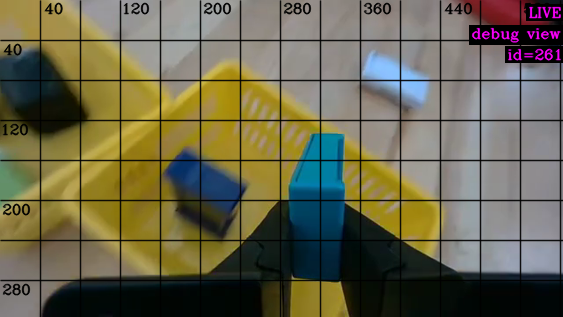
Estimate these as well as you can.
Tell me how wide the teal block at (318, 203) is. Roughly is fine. 16 mm
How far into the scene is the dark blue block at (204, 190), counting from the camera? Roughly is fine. 128 mm
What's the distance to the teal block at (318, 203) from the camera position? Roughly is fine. 81 mm
